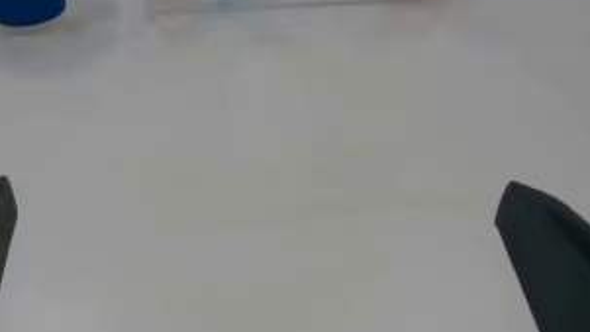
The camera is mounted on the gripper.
The spot at column 4, row 311 appears at a camera distance of 10.5 inches.
Straight-line distance, the spot at column 373, row 42 to the spot at column 4, row 311: 12.5 inches.
The vector from the spot at column 520, row 54 to the spot at column 169, row 317 has a length of 12.6 inches.
Of the spot at column 512, row 317 and the spot at column 373, row 42, the camera is farther from the spot at column 373, row 42.
Measured point to point, the spot at column 512, row 317 and the spot at column 206, row 132 are 7.7 inches apart.
Between the spot at column 520, row 54 and the spot at column 179, row 277, the object deeper in the scene is the spot at column 520, row 54.
